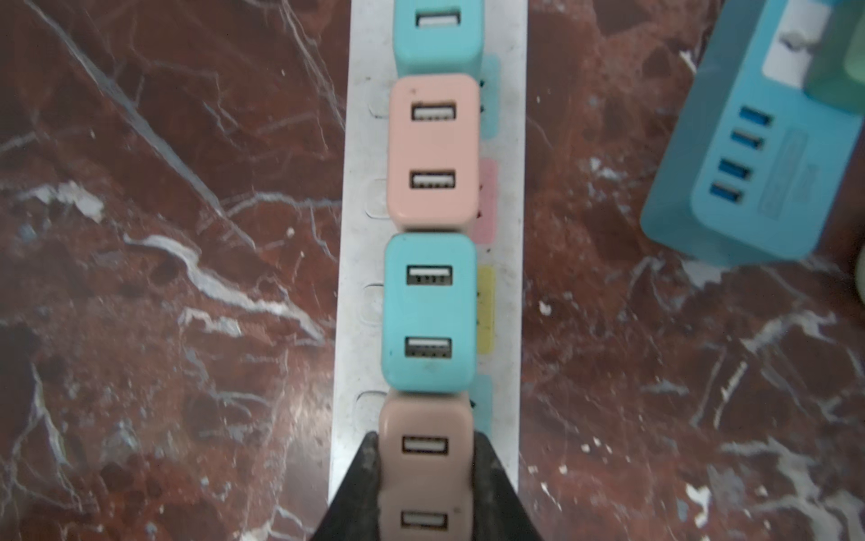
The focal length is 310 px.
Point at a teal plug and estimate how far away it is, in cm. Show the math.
Position in the image: (429, 311)
Edge pixels: (383, 312), (476, 313)
Span in pixels = √((476 - 383)² + (313 - 312)²) = 93 px
Actual span ≈ 2.5 cm
Depth = focal length × actual span / span in pixels = 310 × 2.5 / 93 = 8.3 cm
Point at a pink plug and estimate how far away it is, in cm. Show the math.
Position in the image: (425, 487)
Edge pixels: (380, 466), (471, 466)
Span in pixels = 471 - 380 = 91 px
Actual span ≈ 2.4 cm
Depth = focal length × actual span / span in pixels = 310 × 2.4 / 91 = 8.2 cm
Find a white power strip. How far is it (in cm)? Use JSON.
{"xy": [509, 337], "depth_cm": 12.4}
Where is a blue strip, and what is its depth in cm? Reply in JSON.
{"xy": [749, 154], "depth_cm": 12.1}
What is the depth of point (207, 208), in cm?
17.0
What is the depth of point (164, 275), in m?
0.17
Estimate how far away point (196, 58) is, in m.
0.17
